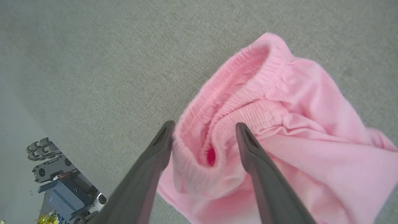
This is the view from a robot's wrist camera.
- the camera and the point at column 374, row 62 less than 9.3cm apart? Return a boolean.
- false
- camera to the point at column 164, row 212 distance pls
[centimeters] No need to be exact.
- 17cm
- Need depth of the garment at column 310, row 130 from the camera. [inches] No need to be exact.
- 5in
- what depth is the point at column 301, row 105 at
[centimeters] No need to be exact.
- 14cm
